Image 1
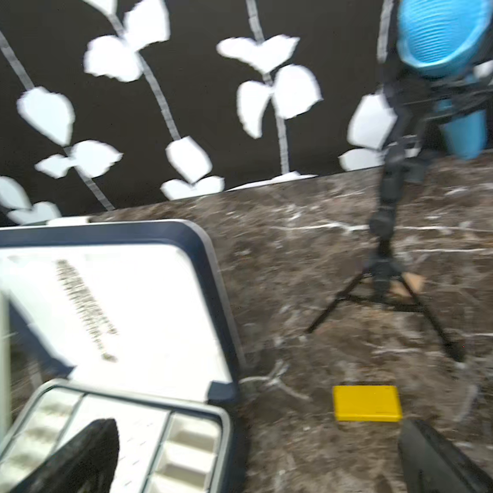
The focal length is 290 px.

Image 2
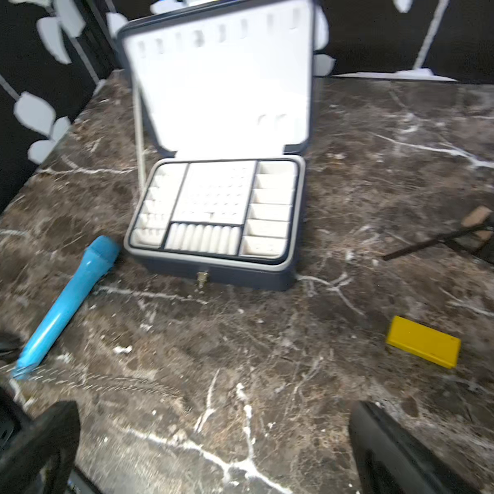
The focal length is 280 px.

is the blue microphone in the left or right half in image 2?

left

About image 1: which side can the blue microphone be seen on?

right

